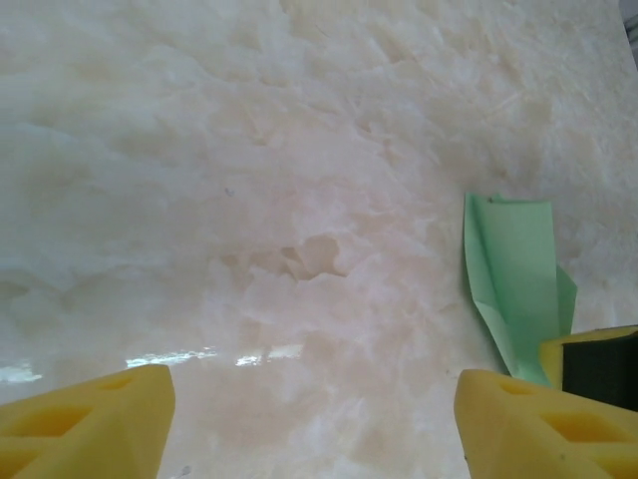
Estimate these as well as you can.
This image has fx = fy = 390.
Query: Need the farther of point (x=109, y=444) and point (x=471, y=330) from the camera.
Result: Point (x=471, y=330).
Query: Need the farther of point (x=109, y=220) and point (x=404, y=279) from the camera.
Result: Point (x=404, y=279).
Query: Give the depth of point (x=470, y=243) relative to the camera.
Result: Approx. 31.1 cm.
